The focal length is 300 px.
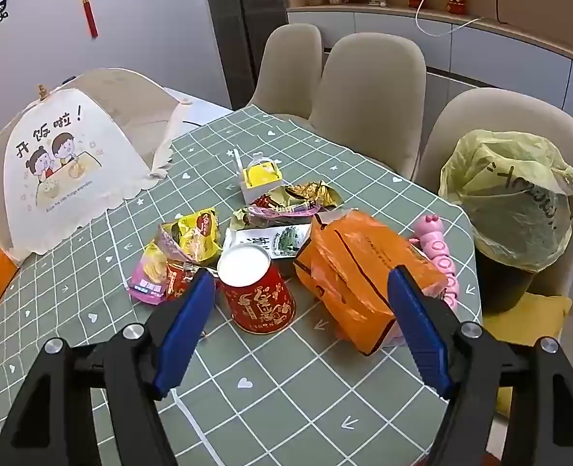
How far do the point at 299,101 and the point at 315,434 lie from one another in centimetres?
132.0

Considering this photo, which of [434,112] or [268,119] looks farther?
[434,112]

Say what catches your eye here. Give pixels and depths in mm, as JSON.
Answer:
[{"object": "tabletop", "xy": [277, 398], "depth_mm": 252}]

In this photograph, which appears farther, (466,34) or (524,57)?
(466,34)

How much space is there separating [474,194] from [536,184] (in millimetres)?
105

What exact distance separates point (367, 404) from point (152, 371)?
0.233 metres

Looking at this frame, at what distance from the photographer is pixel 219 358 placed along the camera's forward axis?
0.945 ft

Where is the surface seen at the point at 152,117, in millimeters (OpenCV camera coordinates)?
(-391, -323, 747)

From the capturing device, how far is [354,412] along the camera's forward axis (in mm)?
232

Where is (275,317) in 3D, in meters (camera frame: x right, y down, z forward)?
(-0.011, 0.085, 0.290)

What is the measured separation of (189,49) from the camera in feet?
5.577

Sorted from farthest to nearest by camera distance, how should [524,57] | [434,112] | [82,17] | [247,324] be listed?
[82,17] > [434,112] > [524,57] > [247,324]

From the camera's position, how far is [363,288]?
24.5 cm

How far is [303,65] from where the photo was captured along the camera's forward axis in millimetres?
1137

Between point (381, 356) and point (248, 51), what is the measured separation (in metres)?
1.807

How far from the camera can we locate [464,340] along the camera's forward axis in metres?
0.068

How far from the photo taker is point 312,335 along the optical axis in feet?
0.965

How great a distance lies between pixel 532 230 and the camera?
0.995 ft
